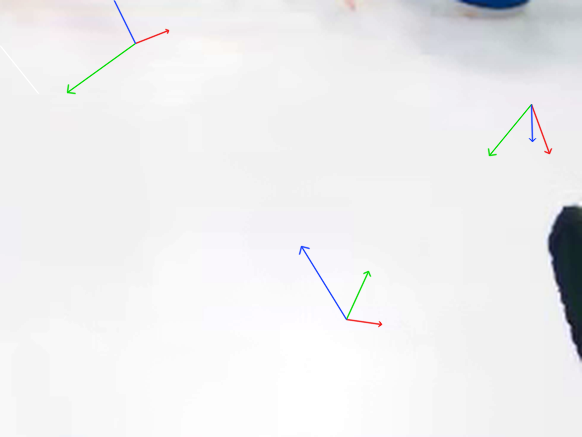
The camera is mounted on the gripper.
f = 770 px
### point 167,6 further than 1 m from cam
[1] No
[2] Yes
1

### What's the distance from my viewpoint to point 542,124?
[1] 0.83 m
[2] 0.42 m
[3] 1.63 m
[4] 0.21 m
2

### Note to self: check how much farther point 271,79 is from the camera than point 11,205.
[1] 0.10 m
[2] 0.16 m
1

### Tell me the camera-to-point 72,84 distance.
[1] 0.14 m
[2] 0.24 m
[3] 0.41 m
3

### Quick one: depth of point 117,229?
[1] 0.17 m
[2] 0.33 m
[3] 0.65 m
2

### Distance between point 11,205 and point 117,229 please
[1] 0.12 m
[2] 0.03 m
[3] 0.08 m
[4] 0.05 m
4

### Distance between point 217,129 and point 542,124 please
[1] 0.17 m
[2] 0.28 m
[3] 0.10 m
1

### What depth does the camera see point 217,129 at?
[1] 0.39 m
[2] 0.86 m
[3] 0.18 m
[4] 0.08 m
1

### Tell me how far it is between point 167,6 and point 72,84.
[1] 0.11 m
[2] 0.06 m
1

